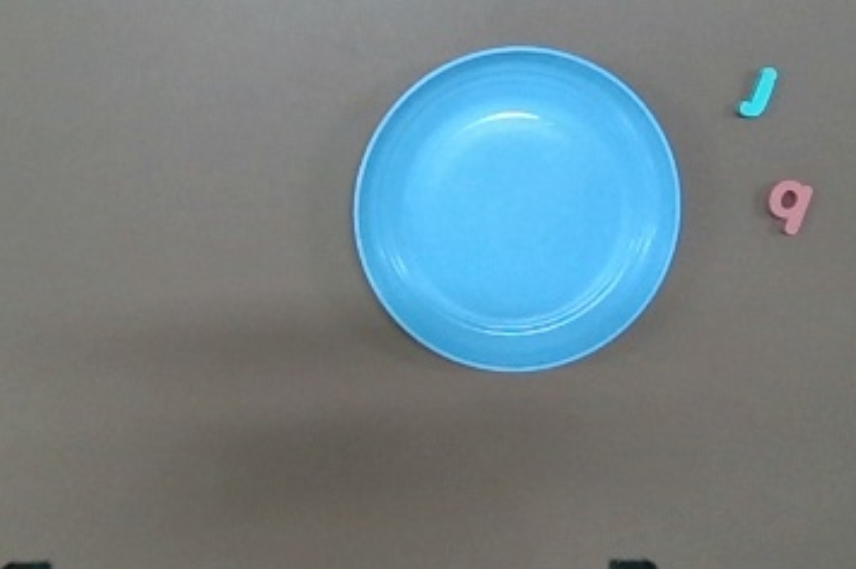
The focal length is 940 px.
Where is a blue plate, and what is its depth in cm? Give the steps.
Location: (517, 194)
Endpoints: (355, 209), (678, 209)
Size in pixels = 678 - 355 = 323 px
Real size ≈ 19.6 cm
Depth = focal length × real size / size in pixels = 940 × 19.6 / 323 = 57.0 cm
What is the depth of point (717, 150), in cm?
58.6
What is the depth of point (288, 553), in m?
0.619
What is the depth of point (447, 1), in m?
0.572
